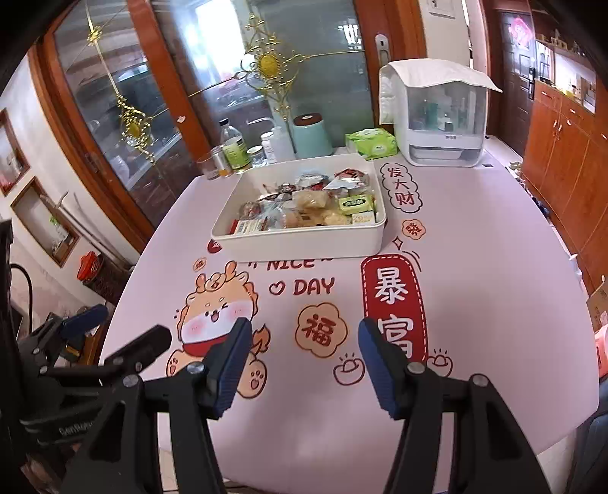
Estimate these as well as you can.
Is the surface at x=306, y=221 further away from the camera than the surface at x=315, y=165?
No.
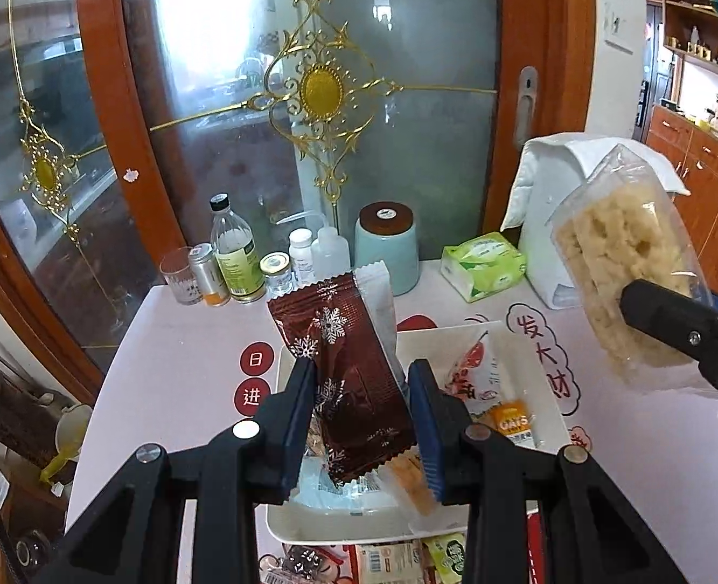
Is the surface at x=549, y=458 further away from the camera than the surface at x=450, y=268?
No.
